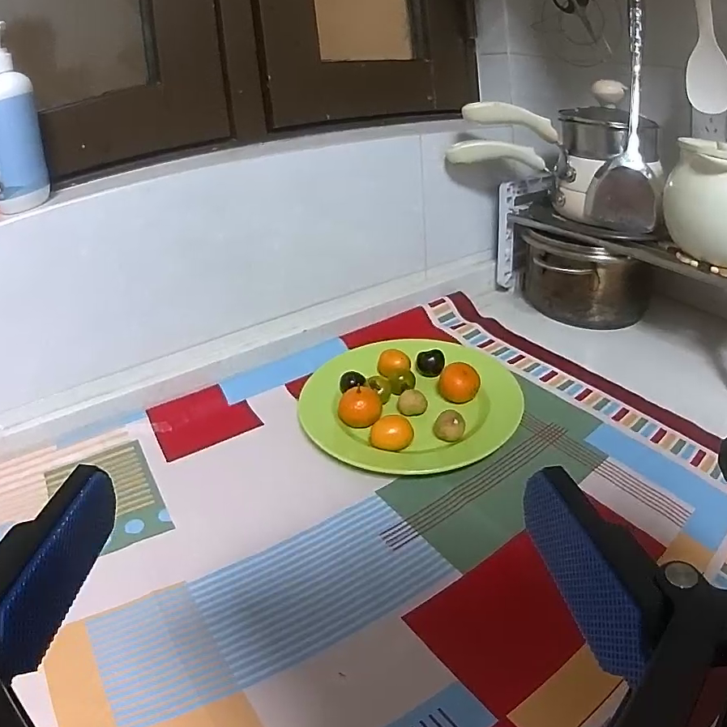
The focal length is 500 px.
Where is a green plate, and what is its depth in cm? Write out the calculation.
Location: (493, 412)
Opposite edges: (298, 406), (523, 406)
Span in the image = 523 − 298 = 225 px
Physical span ≈ 21.7 cm
Distance = focal length × physical span ÷ span in the image = 500 × 21.7 ÷ 225 = 48.2 cm
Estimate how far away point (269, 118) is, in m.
0.549
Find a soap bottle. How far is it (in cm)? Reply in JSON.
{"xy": [2, 101], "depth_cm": 34.4}
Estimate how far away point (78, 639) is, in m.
0.274
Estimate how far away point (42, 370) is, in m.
0.452
